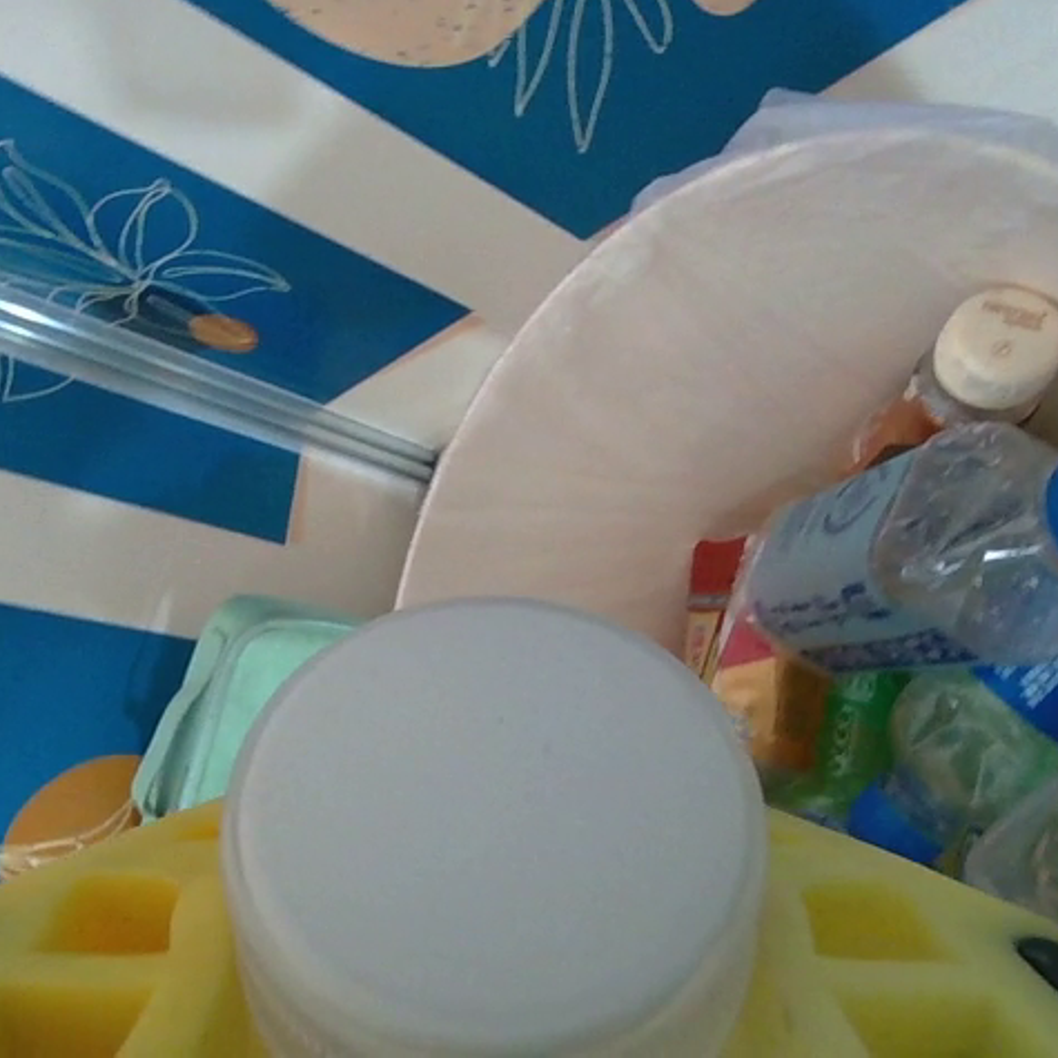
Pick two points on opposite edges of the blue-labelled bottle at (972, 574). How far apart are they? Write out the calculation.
Physical size ≈ 6.8 cm
Edges: (966, 427), (977, 662)
Size in pixels = sqrt((977 - 966)^2 + (662 - 427)^2) = 235 px
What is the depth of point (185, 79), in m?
0.491
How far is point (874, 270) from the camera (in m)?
0.269
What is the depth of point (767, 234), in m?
0.267
